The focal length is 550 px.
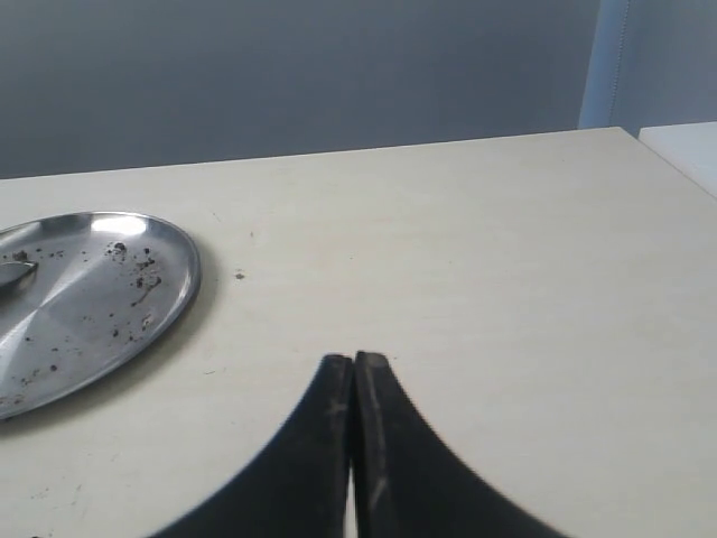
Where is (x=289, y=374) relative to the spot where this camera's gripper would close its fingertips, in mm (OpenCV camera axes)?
(-46, 57, 259)

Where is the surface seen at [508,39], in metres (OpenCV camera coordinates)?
(0.212, -0.288, 0.781)

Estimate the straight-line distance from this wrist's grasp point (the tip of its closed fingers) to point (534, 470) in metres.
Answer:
0.233

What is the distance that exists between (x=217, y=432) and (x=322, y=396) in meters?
0.275

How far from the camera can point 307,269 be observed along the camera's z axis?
48.2cm

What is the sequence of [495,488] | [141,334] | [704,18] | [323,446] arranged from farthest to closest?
[704,18]
[141,334]
[495,488]
[323,446]

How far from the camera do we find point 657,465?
309 mm

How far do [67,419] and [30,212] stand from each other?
12.59 inches

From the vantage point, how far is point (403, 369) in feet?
1.240

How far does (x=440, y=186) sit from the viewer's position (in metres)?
0.601

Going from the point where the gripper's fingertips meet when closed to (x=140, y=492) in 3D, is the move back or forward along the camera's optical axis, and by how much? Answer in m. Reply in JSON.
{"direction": "forward", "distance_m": 0.192}

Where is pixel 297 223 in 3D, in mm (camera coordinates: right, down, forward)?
(-59, -21, 548)

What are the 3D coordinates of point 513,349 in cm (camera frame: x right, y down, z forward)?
(11.0, 7.3, 38.9)

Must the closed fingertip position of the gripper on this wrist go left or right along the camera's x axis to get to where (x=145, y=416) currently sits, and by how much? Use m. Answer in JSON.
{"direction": "left", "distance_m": 0.135}

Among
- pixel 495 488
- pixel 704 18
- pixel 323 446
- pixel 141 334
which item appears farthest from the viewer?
pixel 704 18

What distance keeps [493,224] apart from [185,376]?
0.309 metres

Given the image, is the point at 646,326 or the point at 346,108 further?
the point at 346,108

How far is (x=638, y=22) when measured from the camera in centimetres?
74.1

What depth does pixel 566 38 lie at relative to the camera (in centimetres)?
78.3

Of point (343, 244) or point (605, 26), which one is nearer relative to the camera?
point (343, 244)

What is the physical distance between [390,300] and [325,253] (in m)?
0.091

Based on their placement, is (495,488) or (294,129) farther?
(294,129)

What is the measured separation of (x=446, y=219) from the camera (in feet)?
1.777

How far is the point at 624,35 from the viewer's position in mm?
772

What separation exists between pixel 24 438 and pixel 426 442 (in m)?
0.353

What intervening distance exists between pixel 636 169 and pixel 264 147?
20.26 inches

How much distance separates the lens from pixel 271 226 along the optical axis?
546 millimetres
